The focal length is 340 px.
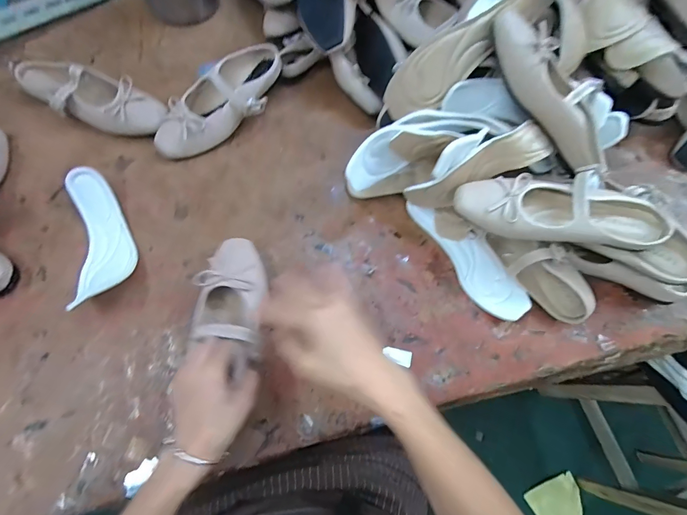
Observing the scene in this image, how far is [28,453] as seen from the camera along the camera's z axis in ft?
1.339

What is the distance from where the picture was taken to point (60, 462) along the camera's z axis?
16.01 inches

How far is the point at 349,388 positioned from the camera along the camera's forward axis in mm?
306

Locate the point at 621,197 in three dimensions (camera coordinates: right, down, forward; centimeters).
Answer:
(34.0, -7.3, 41.6)

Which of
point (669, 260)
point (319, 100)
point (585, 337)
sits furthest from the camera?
point (319, 100)

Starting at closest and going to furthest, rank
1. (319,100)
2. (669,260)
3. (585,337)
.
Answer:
(669,260) < (585,337) < (319,100)

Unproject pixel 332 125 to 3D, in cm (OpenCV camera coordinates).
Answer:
(-1.8, -22.9, 58.9)

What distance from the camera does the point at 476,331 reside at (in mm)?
478

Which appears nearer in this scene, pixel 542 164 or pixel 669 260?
pixel 669 260

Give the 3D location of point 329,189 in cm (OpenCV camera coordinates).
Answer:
(-2.3, -10.9, 54.3)

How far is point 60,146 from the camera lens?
54.4 cm

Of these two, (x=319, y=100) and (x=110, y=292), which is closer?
(x=110, y=292)

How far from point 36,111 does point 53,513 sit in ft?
1.937

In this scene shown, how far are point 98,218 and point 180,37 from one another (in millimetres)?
384

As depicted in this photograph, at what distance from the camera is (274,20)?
0.616 meters

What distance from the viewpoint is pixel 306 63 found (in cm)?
60.5

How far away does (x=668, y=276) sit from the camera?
0.415 m

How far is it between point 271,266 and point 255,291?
0.219 feet

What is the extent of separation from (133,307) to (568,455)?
4.116ft

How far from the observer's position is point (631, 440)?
1.059 metres

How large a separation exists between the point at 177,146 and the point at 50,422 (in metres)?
0.407

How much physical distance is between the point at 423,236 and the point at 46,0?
0.797 metres
